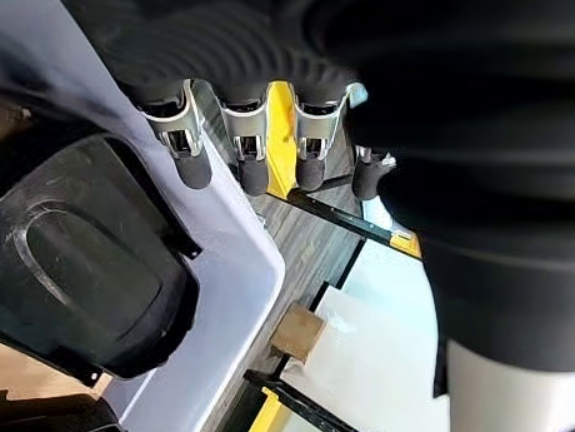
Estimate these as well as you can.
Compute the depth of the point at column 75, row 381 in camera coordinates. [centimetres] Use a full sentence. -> The camera sees the point at column 75, row 381 at a depth of 38.3 cm.
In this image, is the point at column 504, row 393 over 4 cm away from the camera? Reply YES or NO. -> YES
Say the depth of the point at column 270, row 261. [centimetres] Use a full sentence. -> Seen from the camera, the point at column 270, row 261 lies at a depth of 46.3 cm.
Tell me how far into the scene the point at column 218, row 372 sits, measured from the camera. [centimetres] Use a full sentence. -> Measured from the camera, the point at column 218, row 372 is 43.8 cm away.
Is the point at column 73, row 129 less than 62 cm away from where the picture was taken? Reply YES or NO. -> YES
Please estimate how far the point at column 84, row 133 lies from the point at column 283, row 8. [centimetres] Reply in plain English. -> Straight-line distance, the point at column 84, row 133 to the point at column 283, row 8: 25.4 cm.
